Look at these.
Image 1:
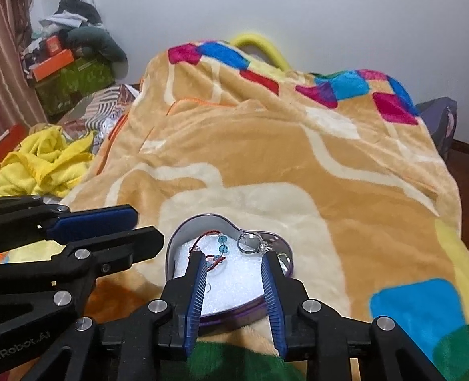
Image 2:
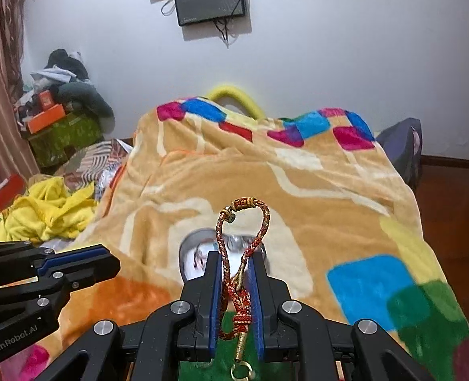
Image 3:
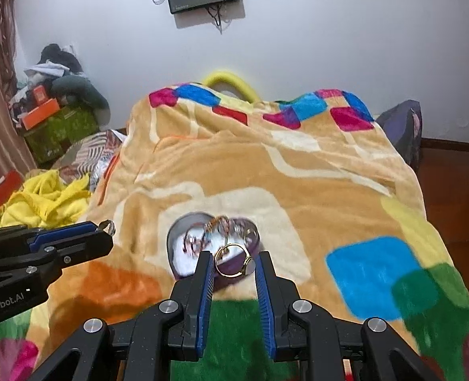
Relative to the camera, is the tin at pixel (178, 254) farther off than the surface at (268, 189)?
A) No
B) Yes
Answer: A
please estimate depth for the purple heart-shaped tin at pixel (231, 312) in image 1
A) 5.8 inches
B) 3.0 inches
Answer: A
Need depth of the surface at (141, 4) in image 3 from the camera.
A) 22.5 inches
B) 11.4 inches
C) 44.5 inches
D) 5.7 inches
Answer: C
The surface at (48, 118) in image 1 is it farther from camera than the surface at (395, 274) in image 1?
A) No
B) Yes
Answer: B
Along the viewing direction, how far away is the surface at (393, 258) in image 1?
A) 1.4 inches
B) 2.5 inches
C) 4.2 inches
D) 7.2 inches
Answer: D
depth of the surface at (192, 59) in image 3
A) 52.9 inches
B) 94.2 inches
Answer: A
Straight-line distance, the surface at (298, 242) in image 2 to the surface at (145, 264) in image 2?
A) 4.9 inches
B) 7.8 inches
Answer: B
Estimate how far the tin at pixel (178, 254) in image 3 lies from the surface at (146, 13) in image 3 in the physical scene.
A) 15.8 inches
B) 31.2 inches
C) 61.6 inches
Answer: C
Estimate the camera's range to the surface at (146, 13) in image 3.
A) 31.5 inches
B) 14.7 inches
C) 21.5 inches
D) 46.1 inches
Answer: D
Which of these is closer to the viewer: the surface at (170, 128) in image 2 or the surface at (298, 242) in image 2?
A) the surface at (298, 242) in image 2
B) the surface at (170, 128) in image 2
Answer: A
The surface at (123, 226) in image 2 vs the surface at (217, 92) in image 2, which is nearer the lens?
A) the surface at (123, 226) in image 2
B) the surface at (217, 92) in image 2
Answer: A
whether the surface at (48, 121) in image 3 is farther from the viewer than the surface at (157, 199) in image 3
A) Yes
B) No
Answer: A
